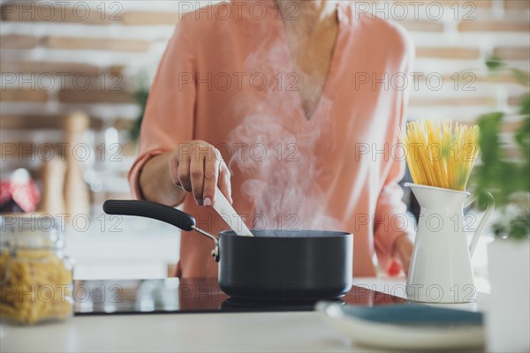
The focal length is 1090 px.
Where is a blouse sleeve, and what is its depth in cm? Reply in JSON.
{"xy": [391, 188], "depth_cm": 206.7}
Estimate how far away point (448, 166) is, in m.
1.527
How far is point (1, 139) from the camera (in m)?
2.931
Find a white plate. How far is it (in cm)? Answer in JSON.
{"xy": [406, 326], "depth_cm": 118.1}
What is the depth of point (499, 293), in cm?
118.7
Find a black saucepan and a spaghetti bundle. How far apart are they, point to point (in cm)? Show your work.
Black saucepan: pixel (266, 257), depth ≈ 142.7 cm
Spaghetti bundle: pixel (440, 153), depth ≈ 152.6 cm
Gap across the image ≈ 28.1 cm
Depth gap = 152.6 - 142.7 = 9.9 cm
Distance = √(gap across the image² + depth gap²) = √(28.1² + 9.9²) = 29.8 cm
